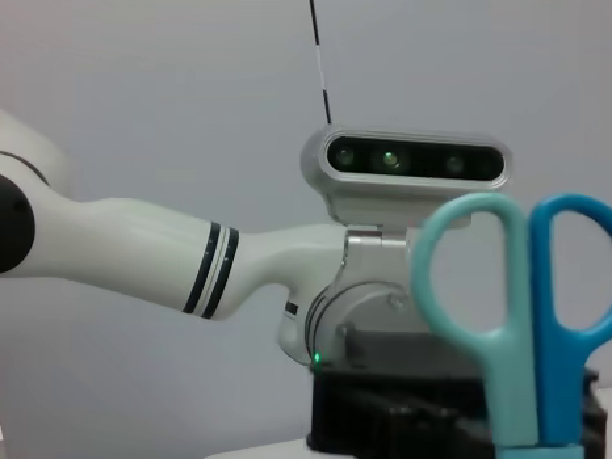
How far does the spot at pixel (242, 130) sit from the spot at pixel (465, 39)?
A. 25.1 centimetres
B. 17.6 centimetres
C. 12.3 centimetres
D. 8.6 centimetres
A
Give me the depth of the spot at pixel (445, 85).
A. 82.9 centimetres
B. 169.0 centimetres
A
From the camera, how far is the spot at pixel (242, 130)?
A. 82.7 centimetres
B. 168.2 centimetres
A
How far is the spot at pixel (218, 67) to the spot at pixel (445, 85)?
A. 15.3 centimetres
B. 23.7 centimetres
B
